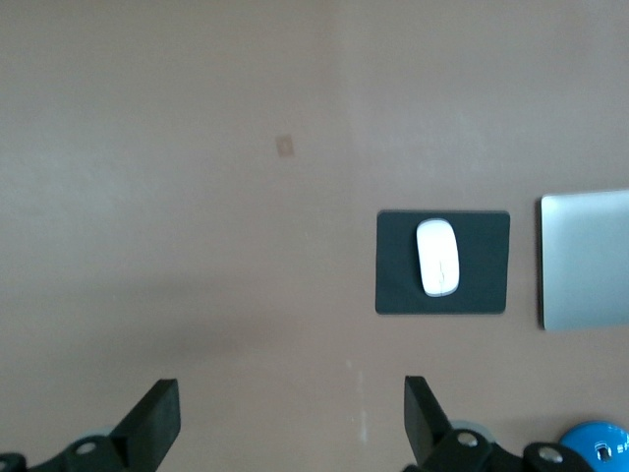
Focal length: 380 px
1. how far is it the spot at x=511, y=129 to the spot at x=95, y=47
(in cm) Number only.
62.6
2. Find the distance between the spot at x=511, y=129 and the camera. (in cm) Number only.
57.4
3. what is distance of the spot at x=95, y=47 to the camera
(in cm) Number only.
54.6
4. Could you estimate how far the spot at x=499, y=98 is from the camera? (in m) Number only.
0.570
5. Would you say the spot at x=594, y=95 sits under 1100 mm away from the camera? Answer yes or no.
Yes
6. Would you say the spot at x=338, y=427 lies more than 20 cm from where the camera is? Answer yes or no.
Yes
